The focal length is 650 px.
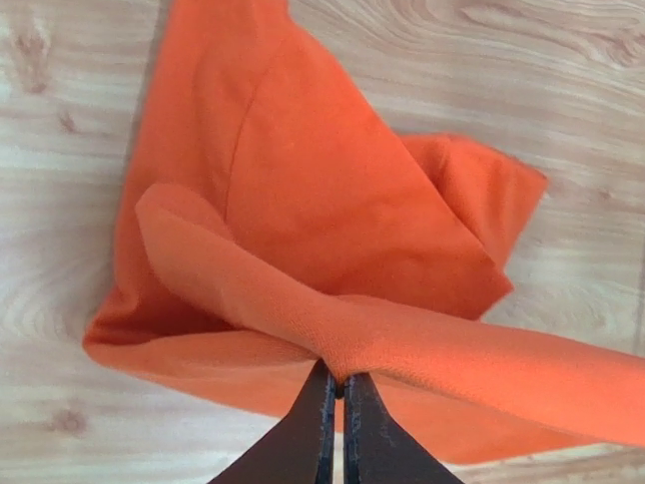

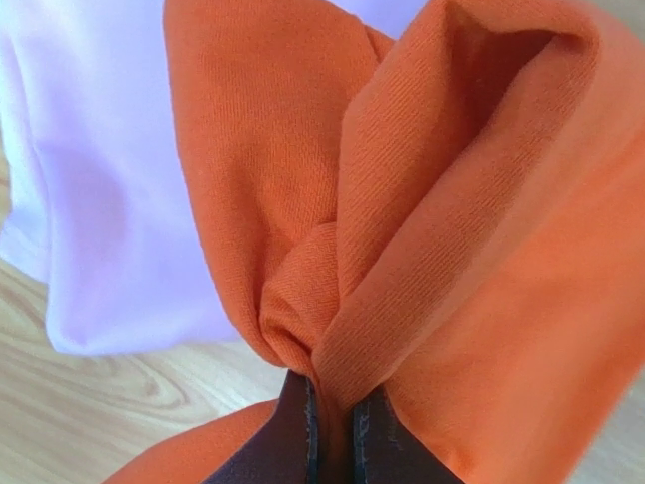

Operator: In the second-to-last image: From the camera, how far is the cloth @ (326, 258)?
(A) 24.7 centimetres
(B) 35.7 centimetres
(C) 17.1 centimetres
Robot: B
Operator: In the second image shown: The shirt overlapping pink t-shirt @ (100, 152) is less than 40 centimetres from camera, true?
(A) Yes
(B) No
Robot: A
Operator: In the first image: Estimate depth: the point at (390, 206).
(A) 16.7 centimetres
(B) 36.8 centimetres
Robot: B
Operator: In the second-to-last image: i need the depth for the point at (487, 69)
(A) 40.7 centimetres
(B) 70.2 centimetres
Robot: A
